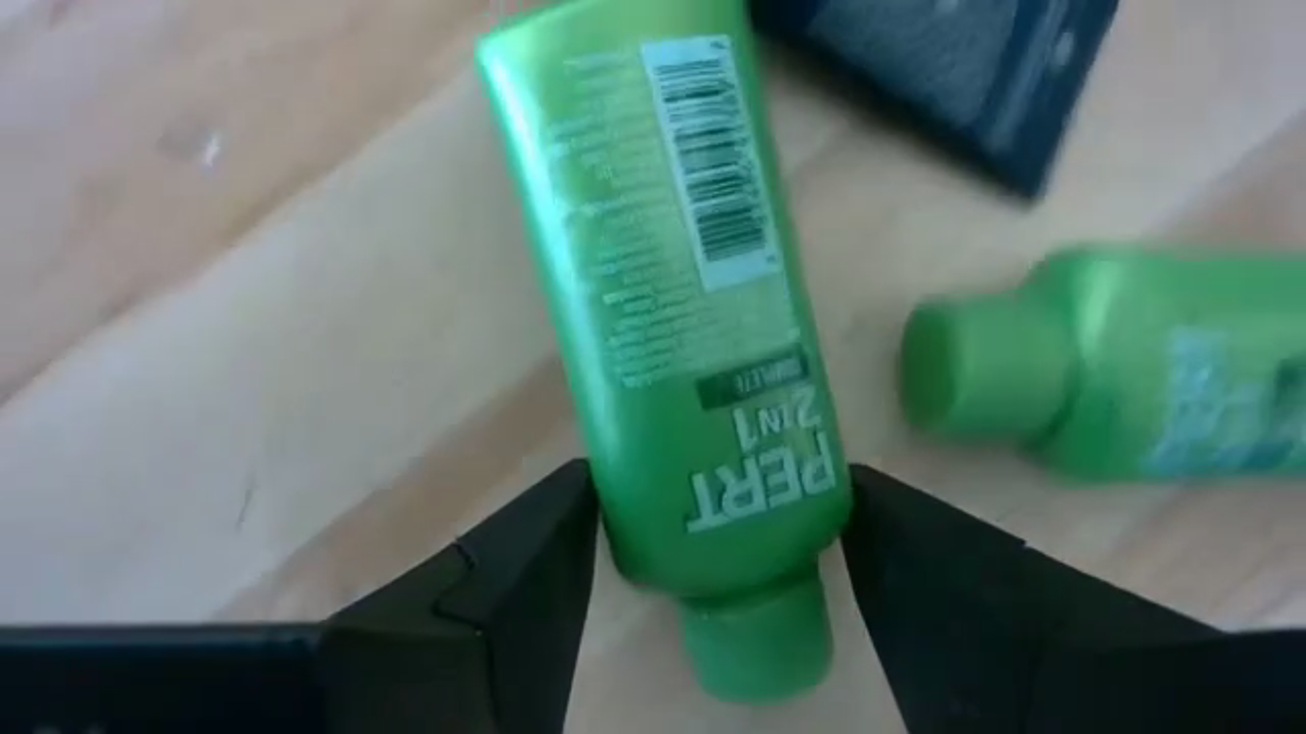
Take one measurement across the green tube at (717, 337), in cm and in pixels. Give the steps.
True size ≈ 3.4 cm
Opposite edges: (567, 379), (811, 312)
Apparent size = √((811 - 567)² + (379 - 312)²) = 253 px
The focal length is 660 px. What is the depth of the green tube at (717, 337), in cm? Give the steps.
Distance = focal length · true size / apparent size = 660 · 3.4 / 253 = 8.9 cm
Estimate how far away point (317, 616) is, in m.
0.11
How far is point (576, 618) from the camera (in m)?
0.09
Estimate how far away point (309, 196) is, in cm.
9.9
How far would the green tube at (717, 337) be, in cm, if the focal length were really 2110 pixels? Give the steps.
Distance = focal length · true size / apparent size = 2110 · 3.4 / 253 = 28.4 cm
